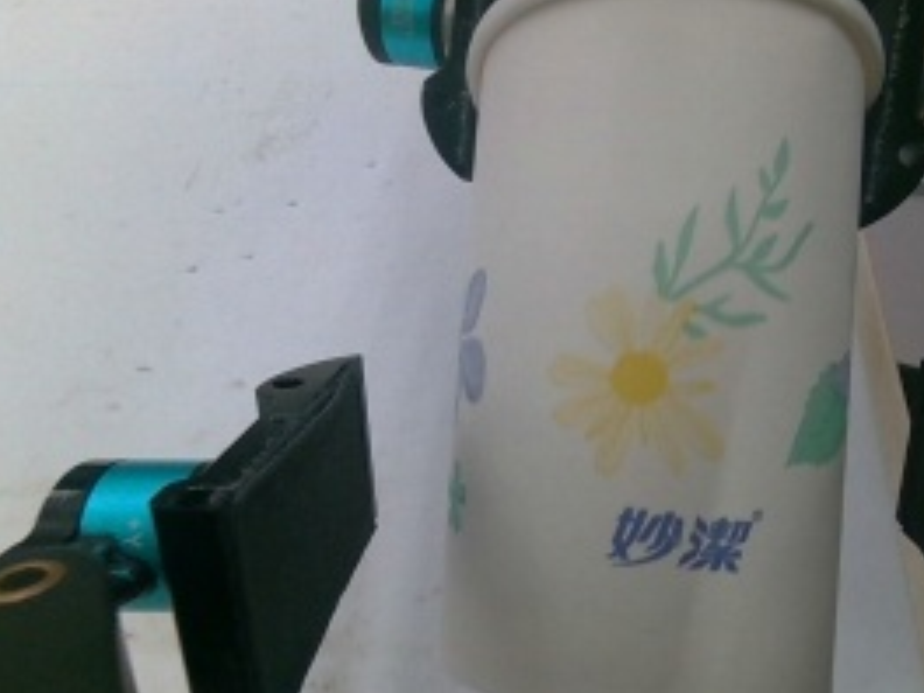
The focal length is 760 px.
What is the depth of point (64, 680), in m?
0.054
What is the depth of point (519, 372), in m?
0.076
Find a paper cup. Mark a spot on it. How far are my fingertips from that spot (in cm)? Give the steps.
Where the fingertips would meet: pixel (635, 445), depth ≈ 11.4 cm
Paper cup: pixel (670, 89), depth ≈ 7.3 cm
Ahead = object depth − fingertip depth = 7.3 − 11.4 = -4.1 cm
Right of the fingertips ≈ 0.0 cm
Down from the fingertips ≈ -3.7 cm
Distance = √(ahead² + right² + down²) = √((-4.1)² + 0.0² + (-3.7)²) = 5.5 cm
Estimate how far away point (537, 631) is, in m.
0.074
